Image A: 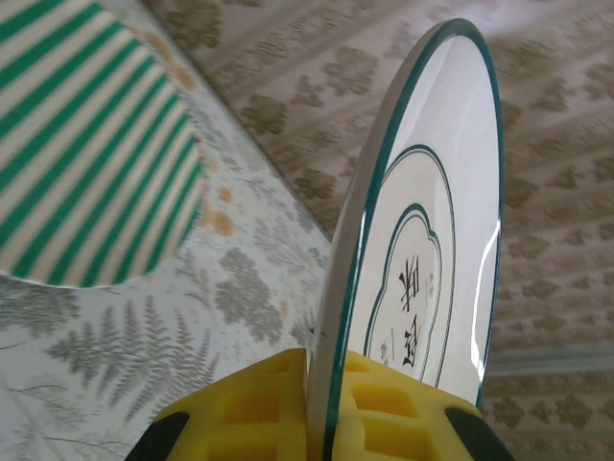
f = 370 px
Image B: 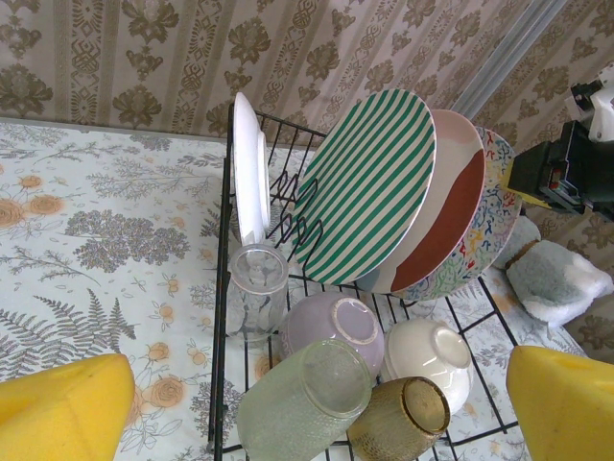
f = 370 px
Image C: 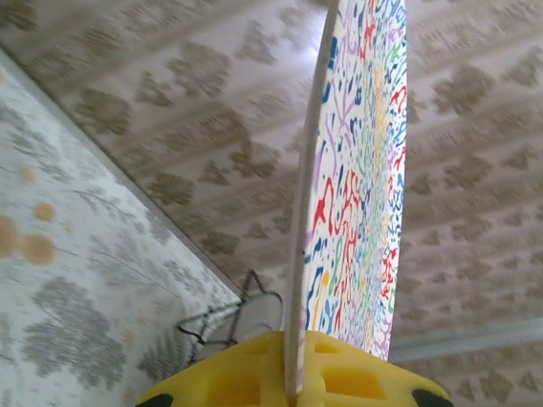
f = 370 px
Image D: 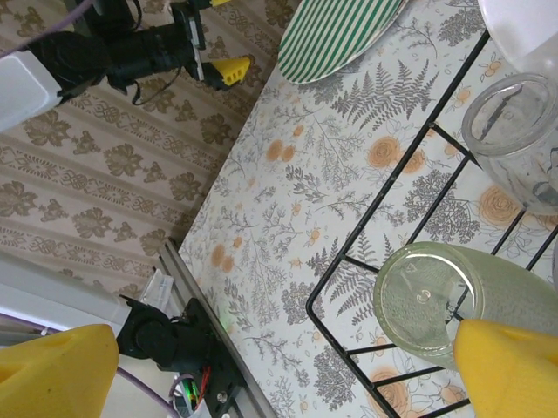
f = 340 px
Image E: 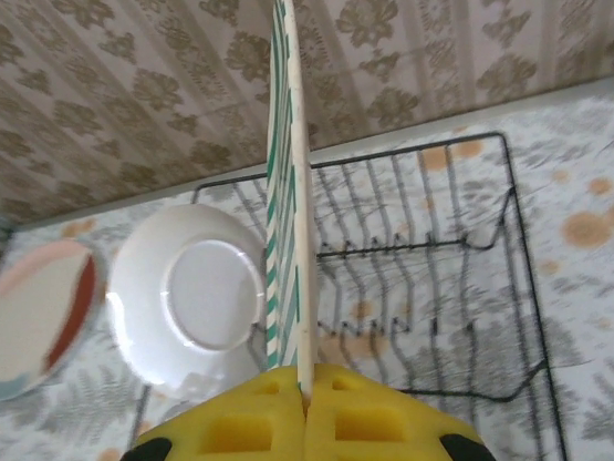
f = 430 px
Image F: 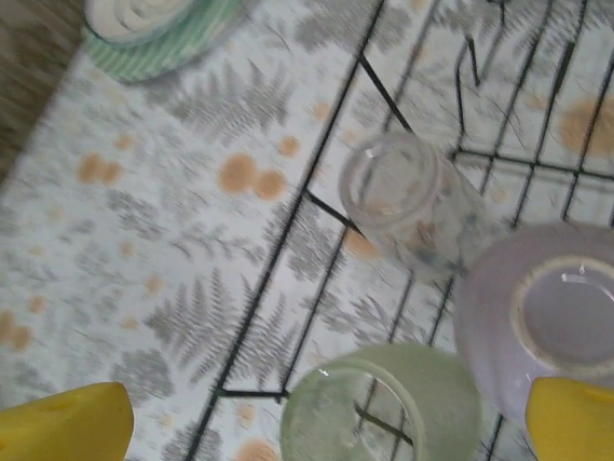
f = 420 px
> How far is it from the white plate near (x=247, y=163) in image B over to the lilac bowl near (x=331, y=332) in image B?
Somewhere around 17.8 centimeters.
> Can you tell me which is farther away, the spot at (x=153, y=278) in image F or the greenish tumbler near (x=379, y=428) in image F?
That would be the spot at (x=153, y=278) in image F.
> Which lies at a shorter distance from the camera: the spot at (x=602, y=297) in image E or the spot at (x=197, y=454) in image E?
The spot at (x=197, y=454) in image E sits closer.
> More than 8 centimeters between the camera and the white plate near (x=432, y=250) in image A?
Yep.
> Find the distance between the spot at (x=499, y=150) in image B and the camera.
It's 44.7 centimeters away.
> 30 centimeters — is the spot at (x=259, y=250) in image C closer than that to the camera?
Nope.
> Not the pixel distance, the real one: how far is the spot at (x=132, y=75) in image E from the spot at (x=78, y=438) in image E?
I get 45.6 centimeters.
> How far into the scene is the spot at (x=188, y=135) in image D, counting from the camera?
Maybe 71.0 centimeters.
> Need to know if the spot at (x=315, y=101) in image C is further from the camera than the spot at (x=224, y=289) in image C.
Nope.
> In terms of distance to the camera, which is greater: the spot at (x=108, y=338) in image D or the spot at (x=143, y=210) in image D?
The spot at (x=143, y=210) in image D lies farther out.
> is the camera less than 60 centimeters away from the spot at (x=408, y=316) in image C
Nope.
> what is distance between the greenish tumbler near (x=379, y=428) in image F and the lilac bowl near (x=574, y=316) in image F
15.5 centimeters or so.
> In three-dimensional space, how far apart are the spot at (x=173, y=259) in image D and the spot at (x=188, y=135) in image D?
Roughly 25.9 centimeters in a straight line.
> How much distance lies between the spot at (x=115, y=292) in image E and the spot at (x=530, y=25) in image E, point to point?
Roughly 51.2 centimeters.
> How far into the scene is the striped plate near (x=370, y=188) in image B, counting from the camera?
Approximately 42.6 centimeters.
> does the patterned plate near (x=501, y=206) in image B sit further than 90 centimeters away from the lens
Nope.
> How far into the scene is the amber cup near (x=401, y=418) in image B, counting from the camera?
Estimated at 31.2 centimeters.
